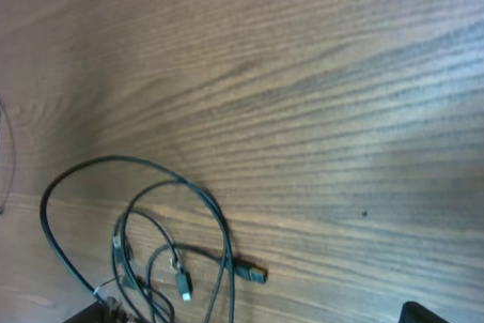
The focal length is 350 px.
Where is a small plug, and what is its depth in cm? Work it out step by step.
Position in the image: (182, 278)
Endpoints: (180, 270), (188, 301)
Size in pixels = √((188 - 180)² + (301 - 270)²) = 32 px
Actual size ≈ 3.3 cm
Distance = focal length × actual size / size in pixels = 350 × 3.3 / 32 = 36.1 cm
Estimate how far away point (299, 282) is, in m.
0.279
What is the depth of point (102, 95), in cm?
36.1
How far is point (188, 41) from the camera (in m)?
0.291
